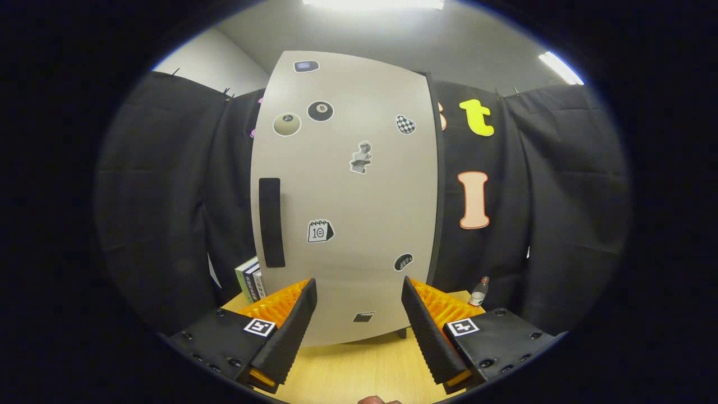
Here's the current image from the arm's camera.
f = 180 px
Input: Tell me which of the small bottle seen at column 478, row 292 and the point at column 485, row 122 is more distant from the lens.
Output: The point at column 485, row 122
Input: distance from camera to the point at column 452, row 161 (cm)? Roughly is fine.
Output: 69cm
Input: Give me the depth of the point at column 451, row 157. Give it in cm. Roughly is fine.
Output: 69cm
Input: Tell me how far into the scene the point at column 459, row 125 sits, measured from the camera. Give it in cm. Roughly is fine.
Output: 66cm
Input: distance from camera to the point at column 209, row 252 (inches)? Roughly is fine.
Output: 29in
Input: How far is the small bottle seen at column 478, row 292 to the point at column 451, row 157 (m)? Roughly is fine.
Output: 0.64m
